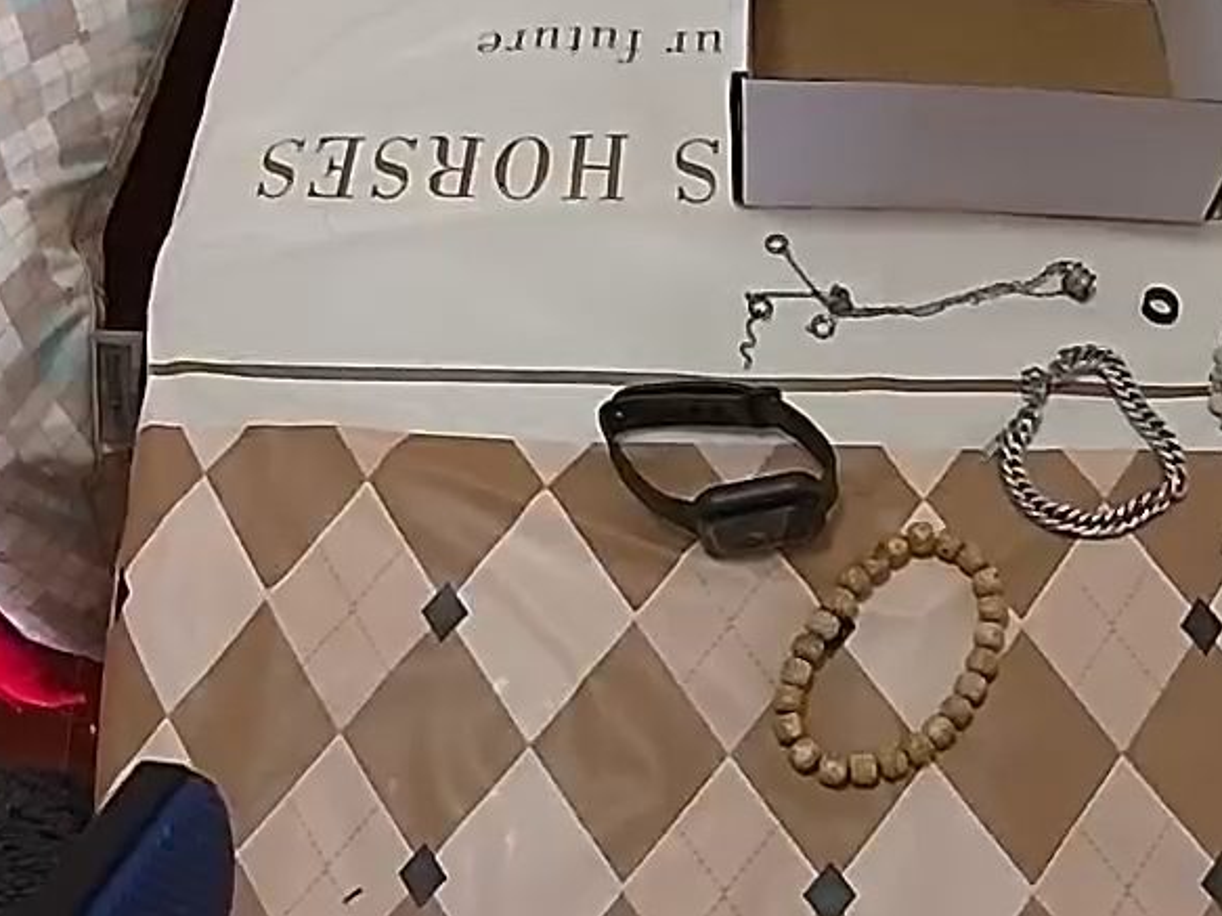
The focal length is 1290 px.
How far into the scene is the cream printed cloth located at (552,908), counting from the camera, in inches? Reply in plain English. The cream printed cloth located at (552,908) has a depth from the camera of 13.9 in.
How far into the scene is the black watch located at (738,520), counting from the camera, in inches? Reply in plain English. The black watch located at (738,520) has a depth from the camera of 15.7 in.
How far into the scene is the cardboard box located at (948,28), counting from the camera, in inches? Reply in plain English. The cardboard box located at (948,28) has a depth from the camera of 19.7 in.
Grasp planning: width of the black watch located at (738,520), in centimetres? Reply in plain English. Side to side, the width of the black watch located at (738,520) is about 6.8 cm.
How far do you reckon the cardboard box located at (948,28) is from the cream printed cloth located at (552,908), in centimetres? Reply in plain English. Taking depth into account, the cardboard box located at (948,28) and the cream printed cloth located at (552,908) are 35.9 cm apart.
